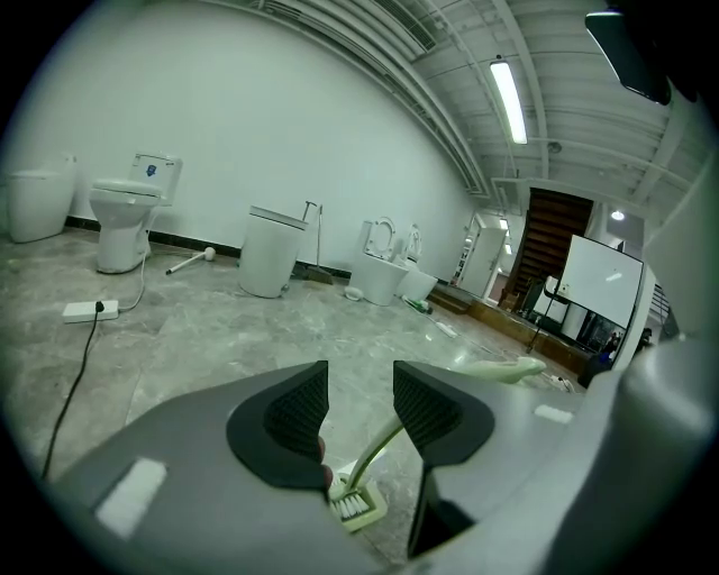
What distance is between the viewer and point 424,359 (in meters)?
0.828

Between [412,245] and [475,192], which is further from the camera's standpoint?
[475,192]

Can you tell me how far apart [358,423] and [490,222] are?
5818 millimetres

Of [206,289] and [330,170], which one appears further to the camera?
[330,170]

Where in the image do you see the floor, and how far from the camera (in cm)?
(226, 338), 47.6 cm

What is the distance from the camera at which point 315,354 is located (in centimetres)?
60.2

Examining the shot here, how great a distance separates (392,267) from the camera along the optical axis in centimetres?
139.7

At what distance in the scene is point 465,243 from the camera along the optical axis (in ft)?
13.256

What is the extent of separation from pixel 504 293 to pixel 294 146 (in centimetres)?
515.2

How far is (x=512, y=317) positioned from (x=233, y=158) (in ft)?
13.866

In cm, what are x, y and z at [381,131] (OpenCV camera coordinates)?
(21.4, -181.7, 163.4)

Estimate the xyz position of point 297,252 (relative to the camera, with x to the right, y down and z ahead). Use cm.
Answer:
(-38.2, -17.4, 92.6)

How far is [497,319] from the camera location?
2.287m

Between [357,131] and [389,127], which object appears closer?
[357,131]

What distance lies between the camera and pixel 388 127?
5.422ft

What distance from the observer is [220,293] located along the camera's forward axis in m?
0.708

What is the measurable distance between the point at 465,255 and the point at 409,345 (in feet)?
15.209

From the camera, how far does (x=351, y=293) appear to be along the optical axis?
138.8 centimetres

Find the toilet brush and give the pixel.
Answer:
[357, 504]

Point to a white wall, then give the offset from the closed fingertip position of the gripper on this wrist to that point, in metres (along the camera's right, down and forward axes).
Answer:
(282, 136), offset (-0.728, -1.353, 1.026)
